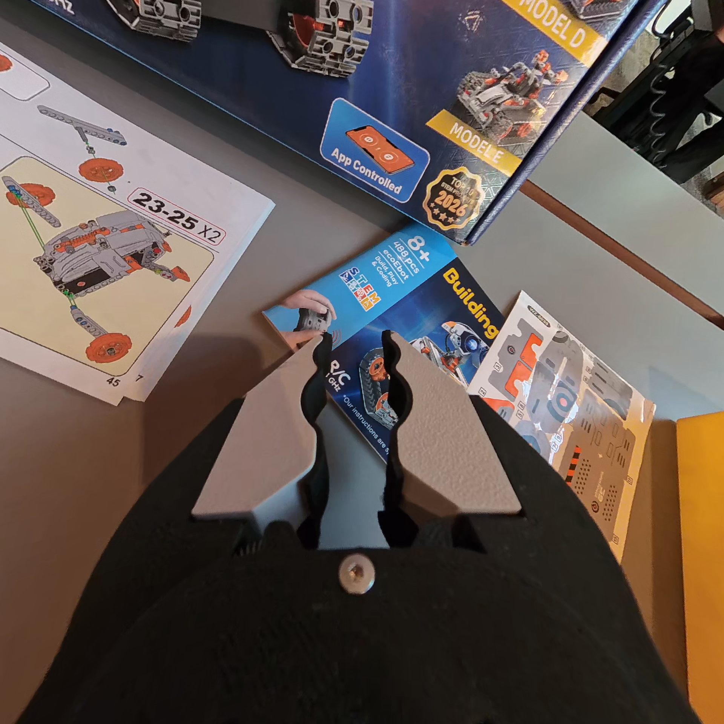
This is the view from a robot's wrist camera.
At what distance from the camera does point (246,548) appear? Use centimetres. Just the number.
6.1
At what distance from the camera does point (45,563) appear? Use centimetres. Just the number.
10.3
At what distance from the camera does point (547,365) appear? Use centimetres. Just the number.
20.1
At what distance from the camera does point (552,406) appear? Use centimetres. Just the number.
19.2
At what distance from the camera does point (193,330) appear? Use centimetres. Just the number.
14.0
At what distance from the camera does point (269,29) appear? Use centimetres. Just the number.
12.9
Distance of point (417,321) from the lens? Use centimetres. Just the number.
17.7
